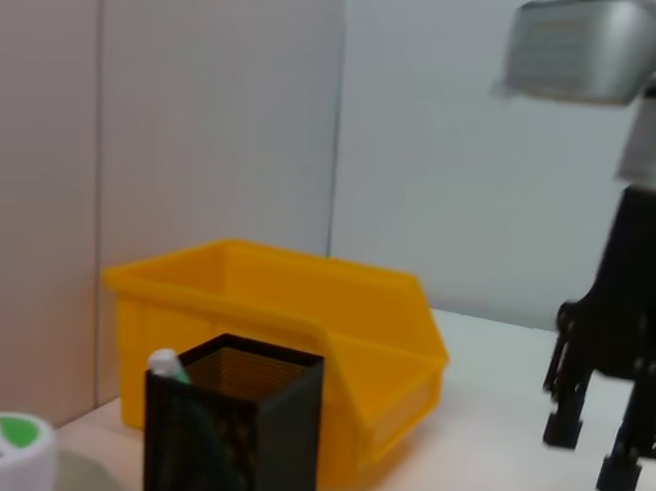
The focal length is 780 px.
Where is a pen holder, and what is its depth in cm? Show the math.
Position in the image: (232, 438)
Edges: (145, 428), (320, 430)
Apparent span = √((320 - 145)² + (430 - 428)²) = 175 px
Real span ≈ 9.7 cm
Distance = focal length · real span / apparent span = 780 · 9.7 / 175 = 43.2 cm
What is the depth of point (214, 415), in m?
0.401
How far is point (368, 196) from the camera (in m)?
0.942
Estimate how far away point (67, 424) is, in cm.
58.1
